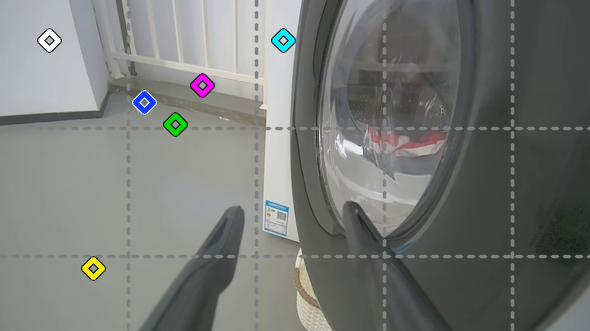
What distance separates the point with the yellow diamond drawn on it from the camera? 0.549 meters.
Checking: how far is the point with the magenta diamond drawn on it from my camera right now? 1.371 meters.
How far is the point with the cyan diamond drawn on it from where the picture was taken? 0.431 meters.
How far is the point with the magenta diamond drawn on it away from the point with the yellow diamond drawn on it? 1.057 meters.
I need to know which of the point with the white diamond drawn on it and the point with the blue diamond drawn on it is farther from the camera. The point with the blue diamond drawn on it.
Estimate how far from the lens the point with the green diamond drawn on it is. 1.253 meters.
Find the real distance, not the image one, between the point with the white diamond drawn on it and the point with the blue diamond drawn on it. 0.498 meters.
